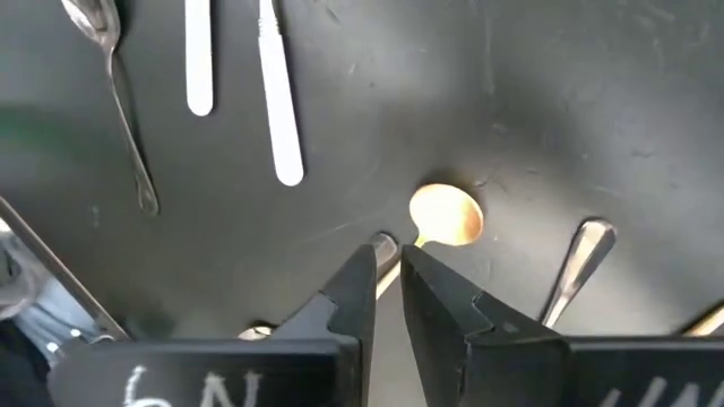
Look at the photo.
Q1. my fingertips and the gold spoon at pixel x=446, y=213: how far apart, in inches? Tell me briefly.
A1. Roughly 3.6 inches.

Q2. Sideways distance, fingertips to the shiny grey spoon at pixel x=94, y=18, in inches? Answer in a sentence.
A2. I'd say 6.7 inches left.

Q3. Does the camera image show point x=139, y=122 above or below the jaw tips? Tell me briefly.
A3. In the camera image, point x=139, y=122 is above the jaw tips.

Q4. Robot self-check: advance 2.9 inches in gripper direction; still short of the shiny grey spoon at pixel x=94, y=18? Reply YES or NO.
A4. YES

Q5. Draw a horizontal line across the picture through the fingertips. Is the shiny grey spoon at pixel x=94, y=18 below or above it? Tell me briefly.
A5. The shiny grey spoon at pixel x=94, y=18 appears above the fingertips in the picture.

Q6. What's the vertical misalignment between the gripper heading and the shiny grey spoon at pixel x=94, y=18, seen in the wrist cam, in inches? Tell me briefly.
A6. 3.2 inches up relative to the gripper axis.

